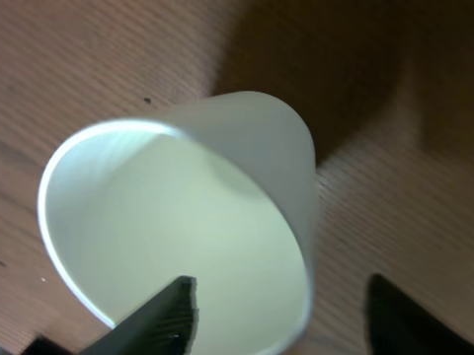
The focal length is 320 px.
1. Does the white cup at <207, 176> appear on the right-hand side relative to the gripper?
No.
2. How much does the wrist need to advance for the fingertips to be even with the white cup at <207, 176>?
0.064 meters.
